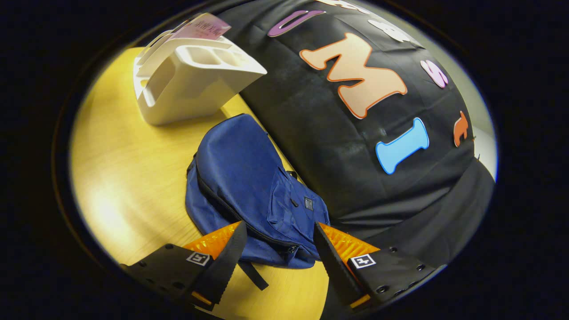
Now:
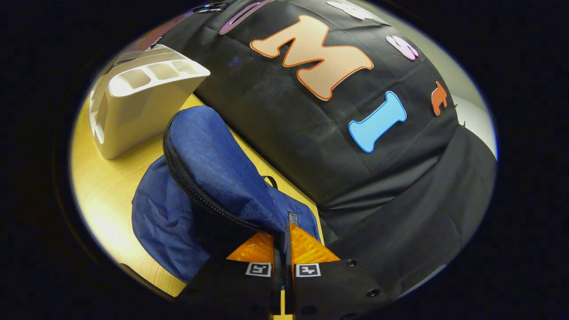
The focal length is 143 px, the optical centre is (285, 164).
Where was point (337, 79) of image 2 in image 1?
[373, 100]
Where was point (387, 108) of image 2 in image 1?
[413, 134]
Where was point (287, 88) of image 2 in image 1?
[327, 101]
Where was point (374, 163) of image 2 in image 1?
[391, 185]
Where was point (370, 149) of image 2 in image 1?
[391, 171]
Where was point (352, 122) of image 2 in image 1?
[379, 143]
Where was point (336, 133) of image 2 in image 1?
[363, 151]
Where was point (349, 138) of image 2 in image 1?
[374, 158]
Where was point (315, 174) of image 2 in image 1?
[335, 187]
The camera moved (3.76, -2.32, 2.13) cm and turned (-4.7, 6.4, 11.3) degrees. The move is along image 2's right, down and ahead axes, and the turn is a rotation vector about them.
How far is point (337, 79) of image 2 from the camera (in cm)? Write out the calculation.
In image 1: (373, 100)
Lens distortion: too large to triangulate
Depth by eye ≈ 38.4 cm
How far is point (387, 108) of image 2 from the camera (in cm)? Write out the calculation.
In image 1: (413, 134)
Lens distortion: too large to triangulate
Depth by eye ≈ 41.5 cm
